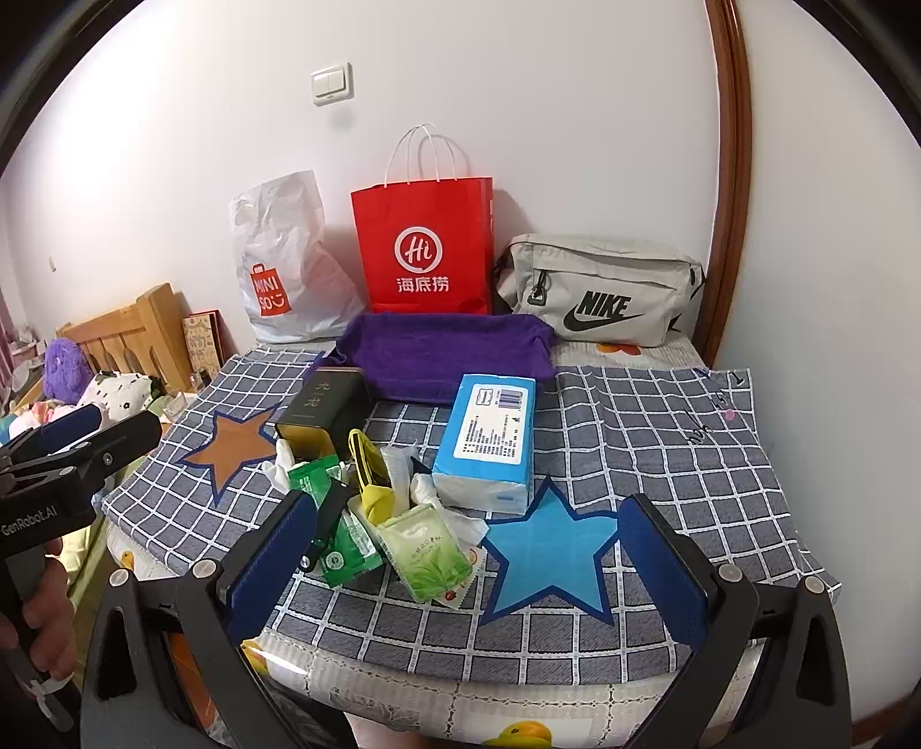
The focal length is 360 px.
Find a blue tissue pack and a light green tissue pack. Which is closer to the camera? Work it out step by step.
Blue tissue pack: at (490, 438), depth ≈ 35.1 cm
Light green tissue pack: at (429, 551), depth ≈ 26.8 cm
Comparison: 26.8 < 35.1
Answer: light green tissue pack
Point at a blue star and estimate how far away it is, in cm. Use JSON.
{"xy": [550, 553], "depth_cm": 29.9}
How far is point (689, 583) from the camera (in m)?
0.062
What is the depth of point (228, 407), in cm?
49.7
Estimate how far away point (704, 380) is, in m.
0.490
